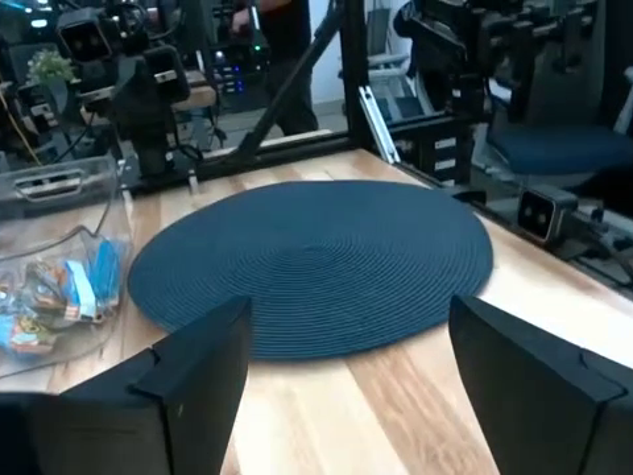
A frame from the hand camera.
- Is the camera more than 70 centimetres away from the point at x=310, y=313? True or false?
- False.
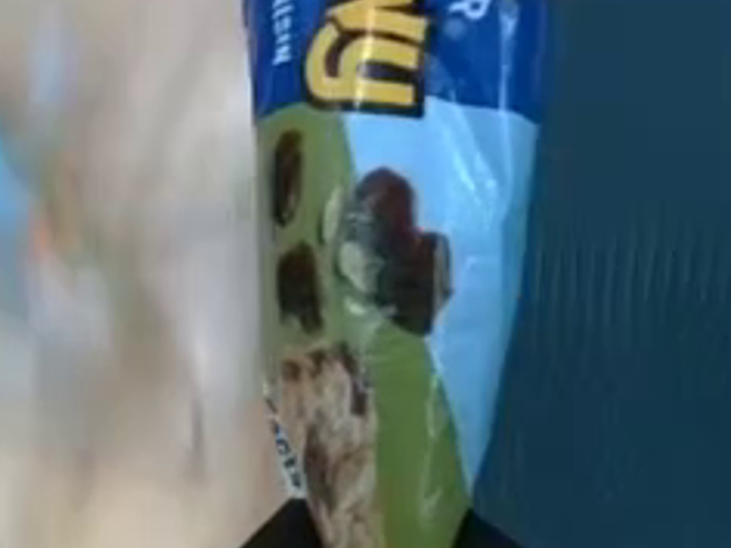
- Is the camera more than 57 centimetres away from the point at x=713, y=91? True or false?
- False.
